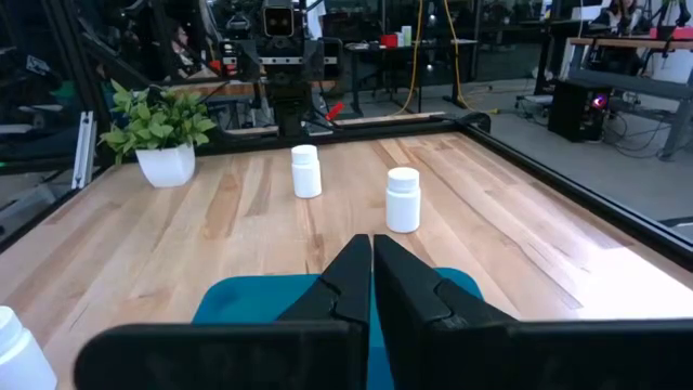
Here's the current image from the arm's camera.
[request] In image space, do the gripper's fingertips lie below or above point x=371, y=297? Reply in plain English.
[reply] The gripper's fingertips appear above point x=371, y=297 in the image.
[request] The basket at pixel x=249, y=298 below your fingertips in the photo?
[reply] Yes.
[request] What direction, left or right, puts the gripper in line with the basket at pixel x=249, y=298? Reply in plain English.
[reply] The basket at pixel x=249, y=298 is positioned to the gripper's left.
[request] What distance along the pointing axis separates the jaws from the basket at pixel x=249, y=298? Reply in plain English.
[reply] Looking down the gripper's axis, the fingertips are behind the basket at pixel x=249, y=298 by 4.5 inches.
